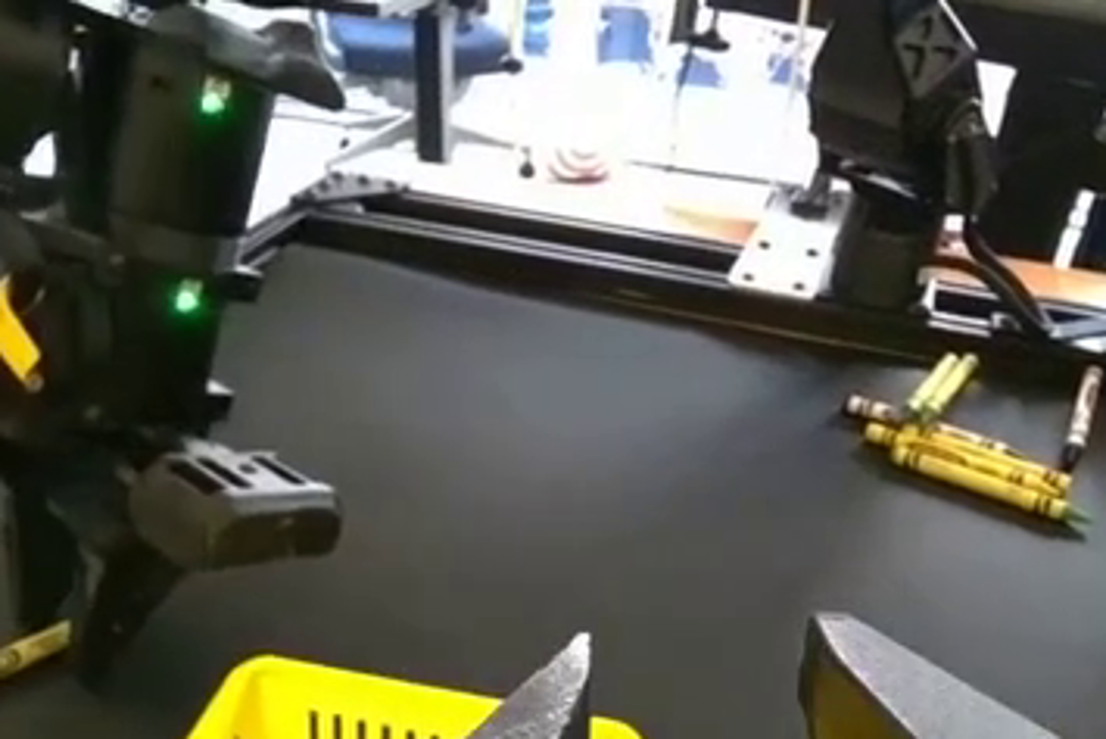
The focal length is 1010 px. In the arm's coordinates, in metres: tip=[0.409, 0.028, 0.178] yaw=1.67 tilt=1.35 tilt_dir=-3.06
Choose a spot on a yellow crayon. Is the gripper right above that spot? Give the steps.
Yellow crayon: pixel (45, 647)
Where the gripper would land: below the picture
Error right in the picture: about -0.184 m
Error up in the picture: about 0.181 m
Picture right, in the arm's axes = (cos(yaw), sin(yaw)) = (cos(1.67), sin(1.67)) = (-0.099, 0.995)
Picture up, in the arm's axes = (-sin(yaw), cos(yaw)) = (-0.995, -0.099)
Move = error right * picture right + error up * picture up = -0.184 * (-0.099, 0.995) + 0.181 * (-0.995, -0.099) = (-0.162, -0.201) m
Target = tip + move = (0.409, 0.028) + (-0.162, -0.201) = (0.247, -0.173) m
Length of the move = sqrt((-0.162)^2 + (-0.201)^2) = 0.258 m
Lined up (within 0.02 m)? 0.258 >= 0.02, so no
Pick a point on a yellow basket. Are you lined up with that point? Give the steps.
Yellow basket: pixel (306, 728)
Where the gripper would land: below the picture
Error right in the picture: about -0.077 m
Error up in the picture: about 0.119 m
Picture right, in the arm's axes = (cos(yaw), sin(yaw)) = (cos(1.67), sin(1.67)) = (-0.099, 0.995)
Picture up, in the arm's axes = (-sin(yaw), cos(yaw)) = (-0.995, -0.099)
Move = error right * picture right + error up * picture up = -0.077 * (-0.099, 0.995) + 0.119 * (-0.995, -0.099) = (-0.111, -0.088) m
Target = tip + move = (0.409, 0.028) + (-0.111, -0.088) = (0.298, -0.060) m
Length of the move = sqrt((-0.111)^2 + (-0.088)^2) = 0.142 m
Lined up (within 0.02 m)? 0.142 >= 0.02, so no
